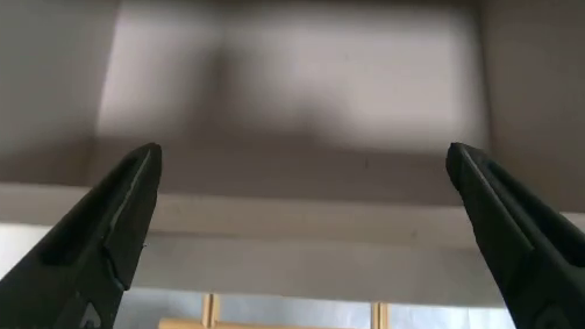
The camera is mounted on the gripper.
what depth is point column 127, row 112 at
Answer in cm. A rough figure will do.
Point column 127, row 112 sits about 36 centimeters away.
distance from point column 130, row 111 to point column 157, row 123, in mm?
Best guess: 32 millimeters.
